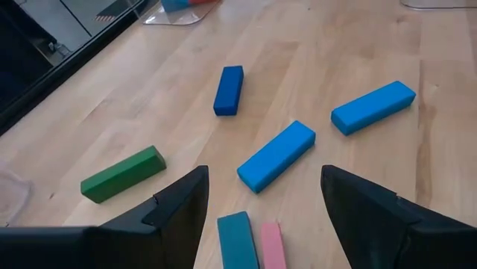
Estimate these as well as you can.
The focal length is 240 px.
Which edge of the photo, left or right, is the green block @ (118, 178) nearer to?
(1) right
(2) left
(2)
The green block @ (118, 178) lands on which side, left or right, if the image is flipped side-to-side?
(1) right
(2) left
(1)
